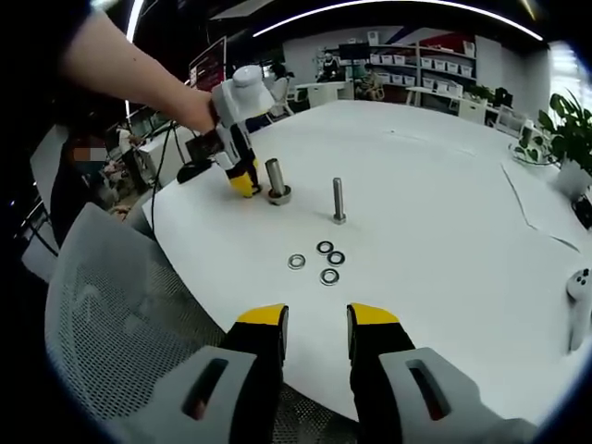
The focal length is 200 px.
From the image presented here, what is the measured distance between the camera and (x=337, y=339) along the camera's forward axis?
0.471 ft

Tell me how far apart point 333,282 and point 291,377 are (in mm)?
102

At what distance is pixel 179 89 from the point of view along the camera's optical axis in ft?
0.589

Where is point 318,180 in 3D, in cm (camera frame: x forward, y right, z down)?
(33.4, 1.8, -6.9)

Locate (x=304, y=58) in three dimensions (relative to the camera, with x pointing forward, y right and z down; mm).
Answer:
(3830, -88, -4258)

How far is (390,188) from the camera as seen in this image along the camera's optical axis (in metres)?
0.290

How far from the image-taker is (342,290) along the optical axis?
7.05 inches

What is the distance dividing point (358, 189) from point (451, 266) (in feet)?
0.598

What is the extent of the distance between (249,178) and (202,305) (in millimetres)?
207

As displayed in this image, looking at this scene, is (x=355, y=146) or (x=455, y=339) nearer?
(x=455, y=339)

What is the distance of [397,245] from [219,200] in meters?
0.308

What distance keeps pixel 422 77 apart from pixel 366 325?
5.554m

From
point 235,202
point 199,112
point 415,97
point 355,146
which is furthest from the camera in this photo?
point 415,97

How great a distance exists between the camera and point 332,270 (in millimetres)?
199

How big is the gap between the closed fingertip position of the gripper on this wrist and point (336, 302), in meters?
0.051

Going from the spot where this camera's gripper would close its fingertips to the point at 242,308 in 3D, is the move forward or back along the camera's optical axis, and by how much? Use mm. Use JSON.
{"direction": "forward", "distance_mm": 49}

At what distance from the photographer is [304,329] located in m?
0.155

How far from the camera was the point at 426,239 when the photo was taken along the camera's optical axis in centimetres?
20.6

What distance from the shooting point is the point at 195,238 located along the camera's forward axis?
27.0 cm

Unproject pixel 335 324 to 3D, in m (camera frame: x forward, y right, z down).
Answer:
(0.155, 0.024, 0.092)

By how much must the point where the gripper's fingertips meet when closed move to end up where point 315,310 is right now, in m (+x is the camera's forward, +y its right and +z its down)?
(0.041, -0.004, 0.028)

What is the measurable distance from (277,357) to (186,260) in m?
0.238

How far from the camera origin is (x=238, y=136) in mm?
282

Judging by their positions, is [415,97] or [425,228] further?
[415,97]

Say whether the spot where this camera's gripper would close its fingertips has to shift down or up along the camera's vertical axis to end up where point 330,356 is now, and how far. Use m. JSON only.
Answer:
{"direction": "down", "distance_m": 0.058}

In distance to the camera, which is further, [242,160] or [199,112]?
[242,160]

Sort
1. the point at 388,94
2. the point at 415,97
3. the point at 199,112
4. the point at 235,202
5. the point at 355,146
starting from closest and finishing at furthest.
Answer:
the point at 199,112 < the point at 235,202 < the point at 355,146 < the point at 415,97 < the point at 388,94
